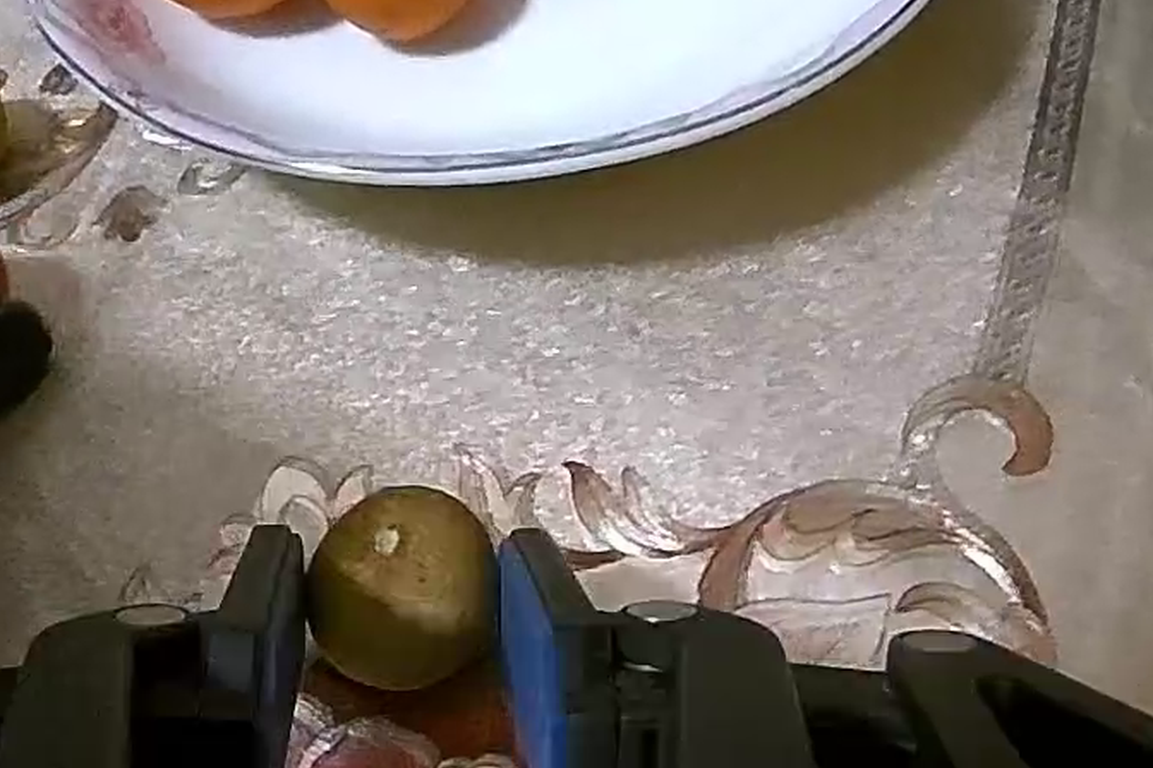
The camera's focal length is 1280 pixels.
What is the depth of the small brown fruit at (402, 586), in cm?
14.4
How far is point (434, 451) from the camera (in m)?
0.189
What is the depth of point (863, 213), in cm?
19.9
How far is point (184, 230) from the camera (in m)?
0.223
